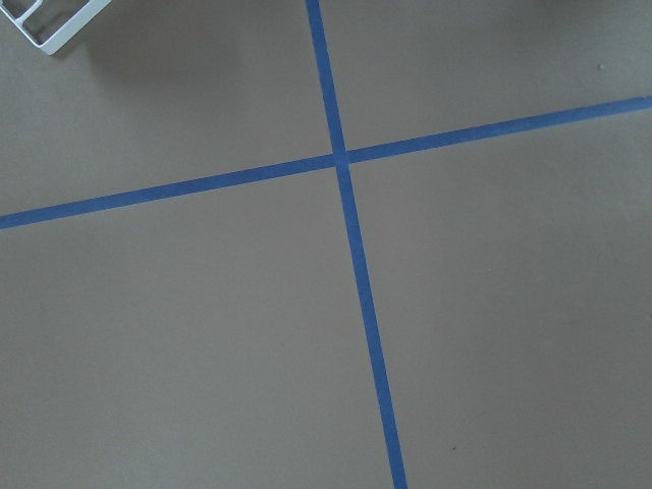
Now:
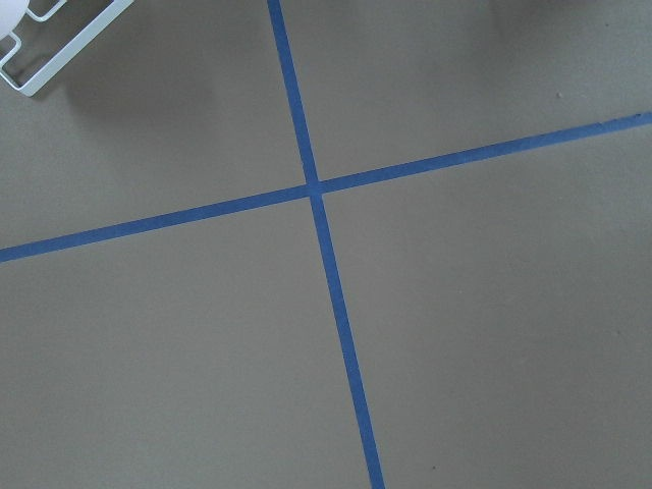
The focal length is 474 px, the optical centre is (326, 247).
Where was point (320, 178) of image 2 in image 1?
[347, 148]
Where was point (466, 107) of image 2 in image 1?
[502, 77]
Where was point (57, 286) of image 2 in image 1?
[75, 252]
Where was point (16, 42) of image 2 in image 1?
out of view
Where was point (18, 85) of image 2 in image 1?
[39, 42]
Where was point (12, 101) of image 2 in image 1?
[32, 59]
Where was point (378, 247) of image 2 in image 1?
[405, 220]
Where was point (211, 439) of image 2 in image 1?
[228, 411]
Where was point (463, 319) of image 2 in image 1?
[490, 298]
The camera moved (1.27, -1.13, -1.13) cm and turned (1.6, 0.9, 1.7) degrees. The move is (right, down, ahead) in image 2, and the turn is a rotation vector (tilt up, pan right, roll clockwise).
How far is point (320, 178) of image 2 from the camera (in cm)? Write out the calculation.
Match in image 1: (347, 148)
Lens distortion: small
Corrected for the turn = (347, 148) rotated by (-1.6, -0.9, -1.7) degrees = (337, 161)
Shift in x = 337 − 320 = 17 px
Pixels from centre = 337 − 326 = 11 px
Depth = (focal length × move right − pixels from centre × move ahead) / shift = (474 × 1.27 − 11 × (-1.13)) / 17 = (601.98 − (-12.43)) / 17 = 614.41 / 17 = 36.1 cm
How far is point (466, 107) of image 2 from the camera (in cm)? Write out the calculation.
Match in image 1: (502, 77)
Lens distortion: small
Corrected for the turn = (502, 77) rotated by (-1.6, -0.9, -1.7) degrees = (487, 88)
Shift in x = 487 − 466 = 21 px
Pixels from centre = 487 − 326 = 161 px
Depth = (focal length × move right − pixels from centre × move ahead) / shift = (474 × 1.27 − 161 × (-1.13)) / 21 = (601.98 − (-181.93)) / 21 = 783.91 / 21 = 37.3 cm
